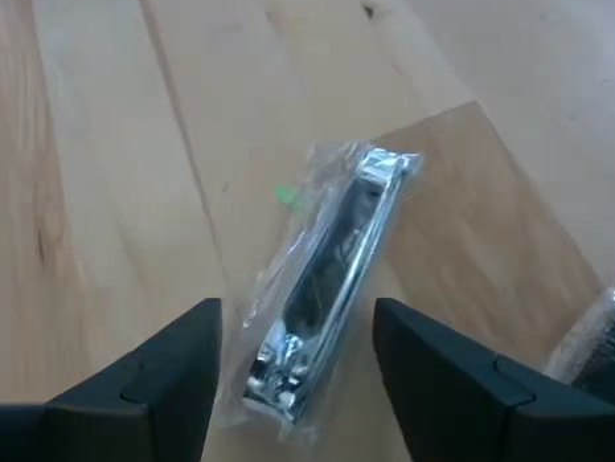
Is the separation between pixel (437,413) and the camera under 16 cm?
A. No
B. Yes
B. Yes
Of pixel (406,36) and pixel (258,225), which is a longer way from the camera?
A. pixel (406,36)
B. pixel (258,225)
A. pixel (406,36)
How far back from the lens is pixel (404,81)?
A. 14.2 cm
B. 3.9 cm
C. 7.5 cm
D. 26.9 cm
A. 14.2 cm
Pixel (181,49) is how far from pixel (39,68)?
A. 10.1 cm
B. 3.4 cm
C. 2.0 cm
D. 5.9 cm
D. 5.9 cm
